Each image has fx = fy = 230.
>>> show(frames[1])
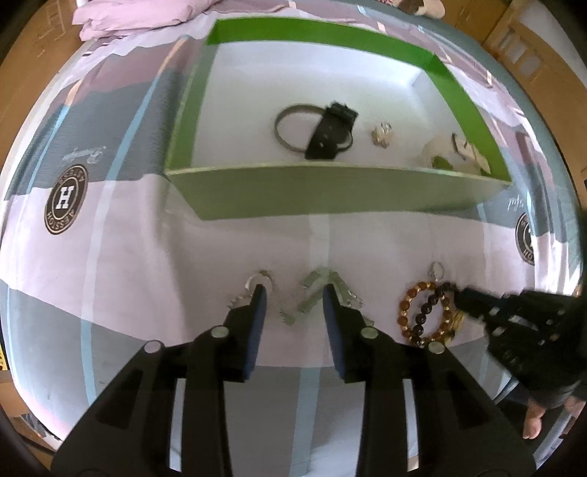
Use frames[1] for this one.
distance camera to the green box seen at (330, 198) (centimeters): 14.5
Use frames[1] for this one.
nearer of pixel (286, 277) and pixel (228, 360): pixel (228, 360)
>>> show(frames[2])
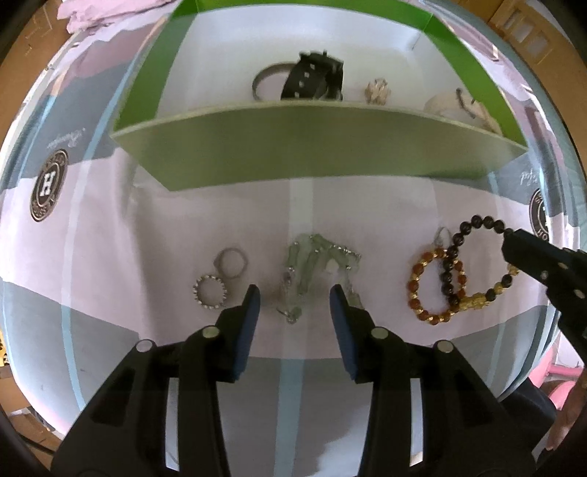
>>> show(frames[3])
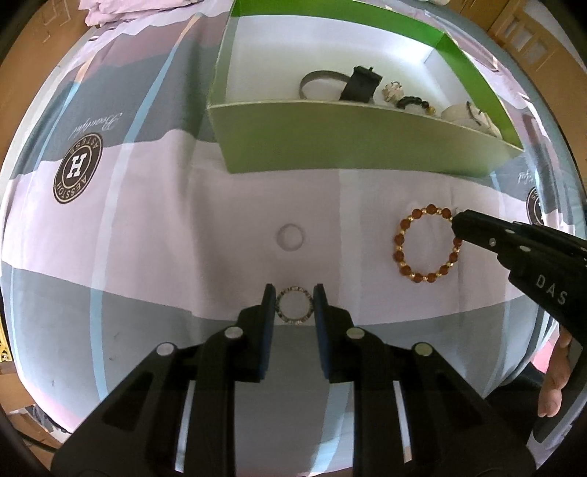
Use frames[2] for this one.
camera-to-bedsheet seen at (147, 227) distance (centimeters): 12.9
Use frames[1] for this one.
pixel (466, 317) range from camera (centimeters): 16.6
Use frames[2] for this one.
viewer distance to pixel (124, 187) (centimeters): 12.5
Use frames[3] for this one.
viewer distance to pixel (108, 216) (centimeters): 14.1
